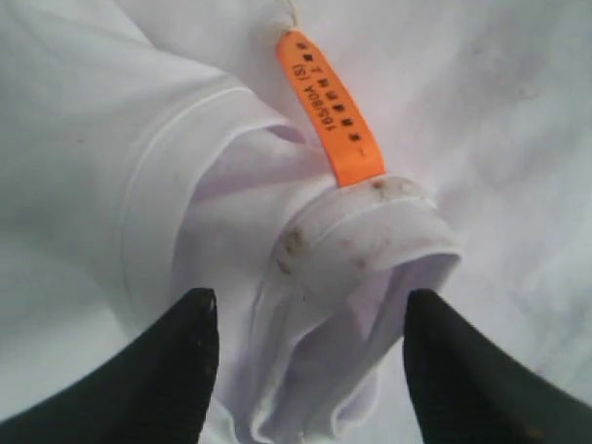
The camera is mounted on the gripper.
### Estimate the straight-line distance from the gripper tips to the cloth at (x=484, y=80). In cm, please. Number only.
8.6

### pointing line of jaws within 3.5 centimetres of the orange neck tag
nope

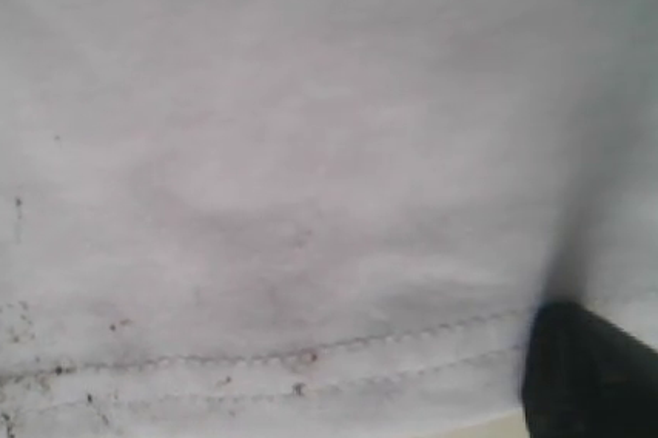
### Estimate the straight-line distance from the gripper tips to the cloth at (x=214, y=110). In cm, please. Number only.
3.8

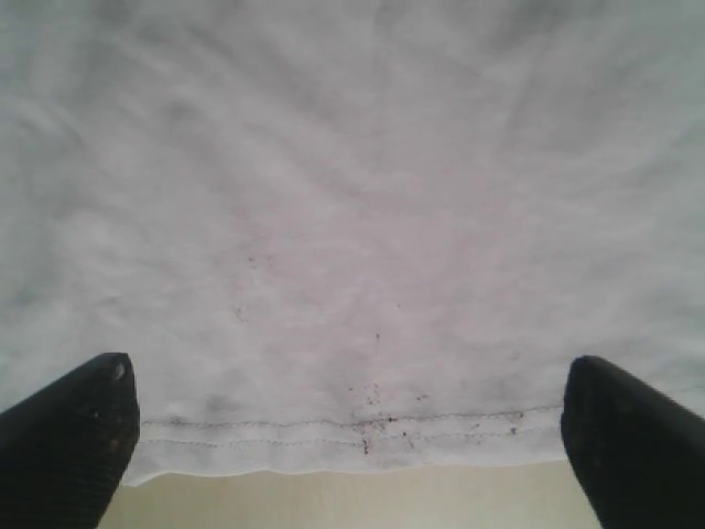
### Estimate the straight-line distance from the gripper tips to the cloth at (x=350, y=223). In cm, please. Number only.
6.1

